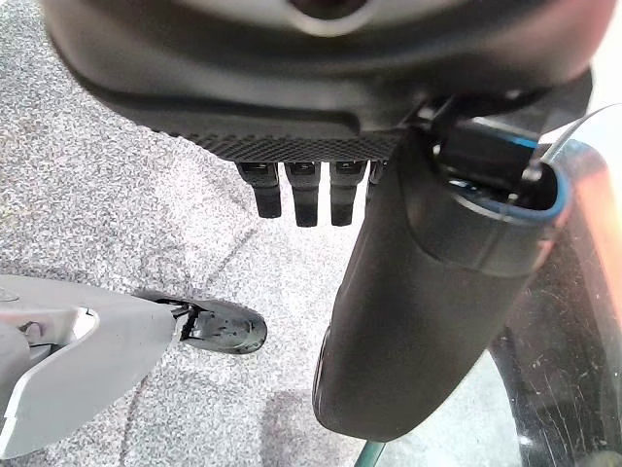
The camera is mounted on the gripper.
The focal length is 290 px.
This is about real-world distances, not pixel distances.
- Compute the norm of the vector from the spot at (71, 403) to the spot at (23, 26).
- approximately 586 mm
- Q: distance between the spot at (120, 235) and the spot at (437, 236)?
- approximately 480 mm
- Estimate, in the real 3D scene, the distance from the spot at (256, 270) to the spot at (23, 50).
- approximately 467 mm
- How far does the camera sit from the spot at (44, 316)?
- approximately 152 mm
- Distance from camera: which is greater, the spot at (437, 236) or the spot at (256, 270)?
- the spot at (256, 270)
